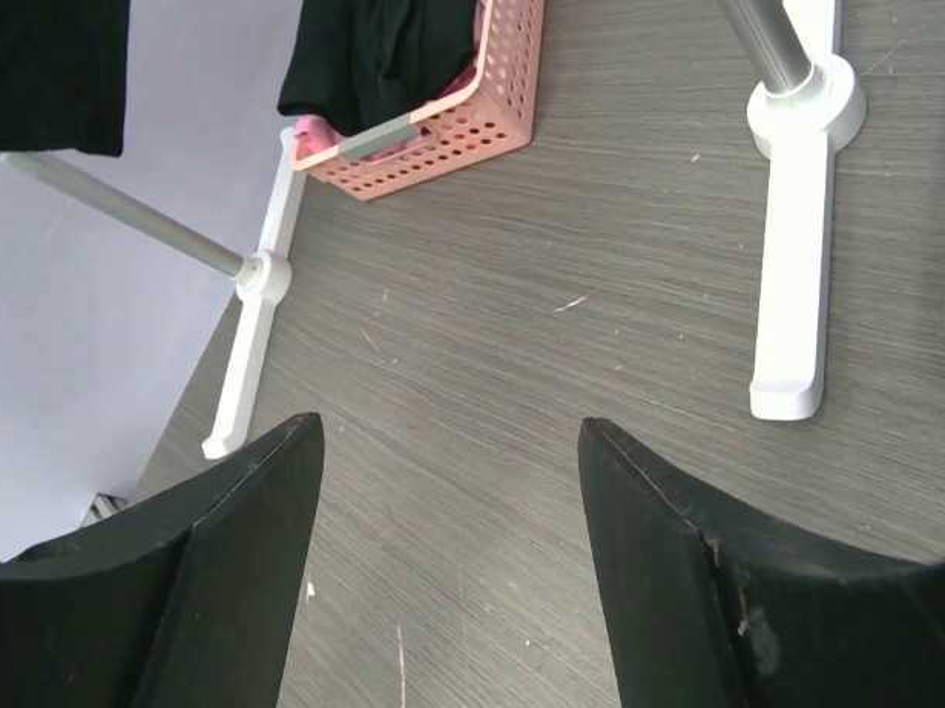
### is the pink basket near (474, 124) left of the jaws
No

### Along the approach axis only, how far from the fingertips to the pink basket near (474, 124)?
About 37.6 cm.

